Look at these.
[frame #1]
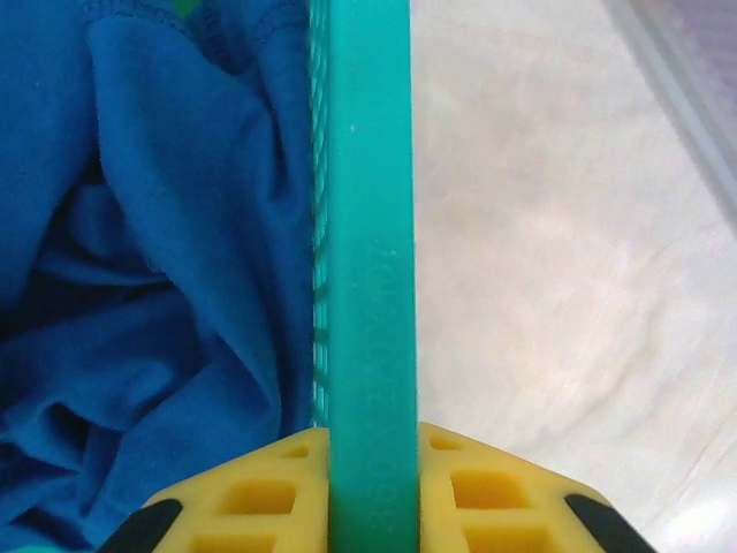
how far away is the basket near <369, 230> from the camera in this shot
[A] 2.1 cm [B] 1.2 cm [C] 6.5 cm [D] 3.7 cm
[C]
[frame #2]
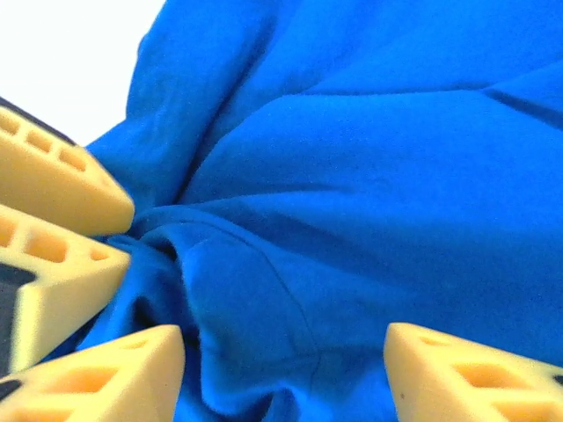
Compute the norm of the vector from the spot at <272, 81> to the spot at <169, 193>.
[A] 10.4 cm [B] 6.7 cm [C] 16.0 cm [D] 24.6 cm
[B]
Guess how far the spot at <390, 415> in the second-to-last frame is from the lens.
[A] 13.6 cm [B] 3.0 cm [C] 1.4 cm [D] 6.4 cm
[D]
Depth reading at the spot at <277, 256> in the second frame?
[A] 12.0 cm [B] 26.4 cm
[A]
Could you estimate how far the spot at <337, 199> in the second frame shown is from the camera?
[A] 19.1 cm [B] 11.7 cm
[B]
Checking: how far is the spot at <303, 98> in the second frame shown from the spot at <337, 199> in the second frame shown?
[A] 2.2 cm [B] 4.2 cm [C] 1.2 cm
[B]
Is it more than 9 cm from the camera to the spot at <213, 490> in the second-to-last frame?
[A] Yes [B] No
[B]
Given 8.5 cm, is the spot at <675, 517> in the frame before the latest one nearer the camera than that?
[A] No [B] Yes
[A]
